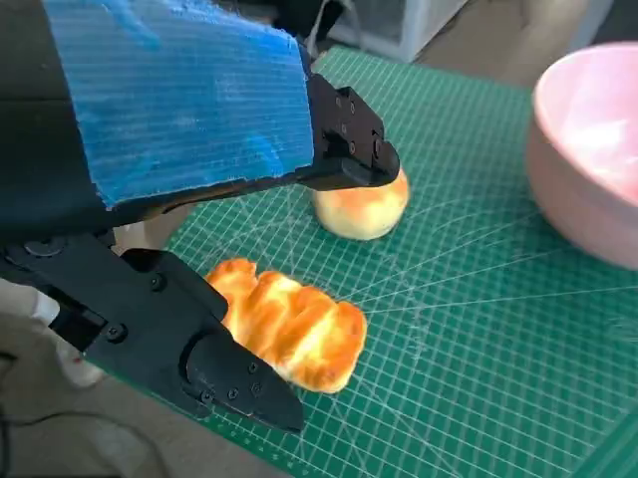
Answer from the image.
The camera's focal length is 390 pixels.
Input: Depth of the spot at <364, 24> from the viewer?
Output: 158.3 centimetres
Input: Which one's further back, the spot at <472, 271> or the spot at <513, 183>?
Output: the spot at <513, 183>
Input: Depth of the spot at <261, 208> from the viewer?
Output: 34.0 centimetres
